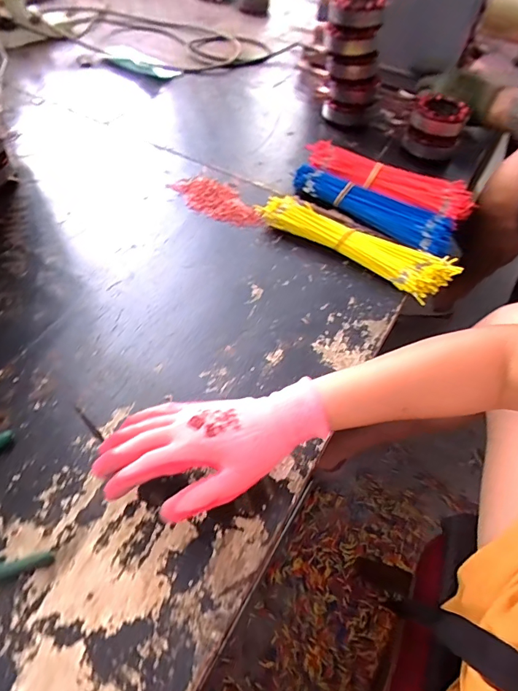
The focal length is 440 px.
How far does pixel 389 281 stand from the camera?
1.876 feet

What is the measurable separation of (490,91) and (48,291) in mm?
779

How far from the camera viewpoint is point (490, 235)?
76.6cm

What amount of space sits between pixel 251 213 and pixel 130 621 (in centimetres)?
50.5

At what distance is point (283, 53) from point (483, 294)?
72.7 cm

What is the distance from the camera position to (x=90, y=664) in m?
0.319

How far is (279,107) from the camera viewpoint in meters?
0.845

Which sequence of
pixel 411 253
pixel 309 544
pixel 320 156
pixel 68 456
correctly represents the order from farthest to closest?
pixel 309 544, pixel 320 156, pixel 411 253, pixel 68 456

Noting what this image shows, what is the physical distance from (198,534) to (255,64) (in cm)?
97.0

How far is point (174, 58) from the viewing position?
0.986 m

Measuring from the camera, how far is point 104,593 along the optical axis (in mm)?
347

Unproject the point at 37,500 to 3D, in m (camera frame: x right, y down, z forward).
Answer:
(-0.195, 0.136, 0.392)

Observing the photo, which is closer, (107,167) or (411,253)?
(411,253)

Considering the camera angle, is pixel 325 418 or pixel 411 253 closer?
pixel 325 418

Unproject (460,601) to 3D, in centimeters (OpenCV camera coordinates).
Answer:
(21.7, 27.6, 47.9)

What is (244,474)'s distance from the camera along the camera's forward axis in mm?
349

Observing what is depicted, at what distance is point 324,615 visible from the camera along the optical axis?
0.826 m

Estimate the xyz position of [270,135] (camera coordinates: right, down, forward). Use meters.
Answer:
(0.021, -0.370, 0.786)

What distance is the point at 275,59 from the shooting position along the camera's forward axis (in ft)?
3.170

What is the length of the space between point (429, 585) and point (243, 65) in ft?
3.349

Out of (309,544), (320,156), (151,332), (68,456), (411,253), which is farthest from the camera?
(309,544)

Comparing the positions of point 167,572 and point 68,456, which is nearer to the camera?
point 167,572

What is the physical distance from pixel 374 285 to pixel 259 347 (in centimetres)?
18.4
